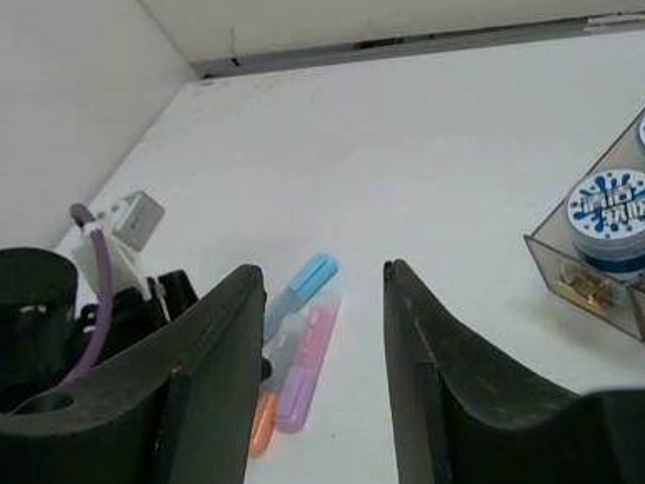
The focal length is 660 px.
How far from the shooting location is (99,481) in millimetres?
55

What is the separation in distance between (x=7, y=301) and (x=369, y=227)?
0.340 m

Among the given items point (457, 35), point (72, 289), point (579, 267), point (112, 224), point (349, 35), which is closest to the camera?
point (72, 289)

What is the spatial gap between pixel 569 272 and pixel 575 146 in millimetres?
174

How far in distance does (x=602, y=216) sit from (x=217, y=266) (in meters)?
0.394

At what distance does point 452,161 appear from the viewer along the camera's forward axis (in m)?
0.612

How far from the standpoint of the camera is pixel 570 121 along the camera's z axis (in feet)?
1.868

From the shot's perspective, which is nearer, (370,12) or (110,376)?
(110,376)

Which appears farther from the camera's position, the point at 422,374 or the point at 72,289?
the point at 72,289

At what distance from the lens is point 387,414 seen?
477 millimetres

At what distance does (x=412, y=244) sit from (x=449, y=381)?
0.493 m

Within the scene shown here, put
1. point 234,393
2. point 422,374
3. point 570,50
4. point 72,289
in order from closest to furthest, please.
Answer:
point 422,374
point 234,393
point 72,289
point 570,50

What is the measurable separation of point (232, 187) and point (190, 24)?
1.076 ft

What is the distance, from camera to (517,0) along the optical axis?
0.680 metres

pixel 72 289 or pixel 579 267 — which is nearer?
pixel 72 289

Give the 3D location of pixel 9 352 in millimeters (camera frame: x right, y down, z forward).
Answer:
(-161, 56, 347)

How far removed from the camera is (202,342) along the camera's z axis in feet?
0.320

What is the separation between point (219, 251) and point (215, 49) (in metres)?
0.408

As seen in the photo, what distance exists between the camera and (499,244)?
0.524 metres

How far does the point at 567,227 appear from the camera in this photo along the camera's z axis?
0.418 meters

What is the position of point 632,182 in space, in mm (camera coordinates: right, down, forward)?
(196, -37, 407)

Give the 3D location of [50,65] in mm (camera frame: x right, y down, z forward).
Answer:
(-354, -229, 852)

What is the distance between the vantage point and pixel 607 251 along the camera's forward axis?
0.396 metres
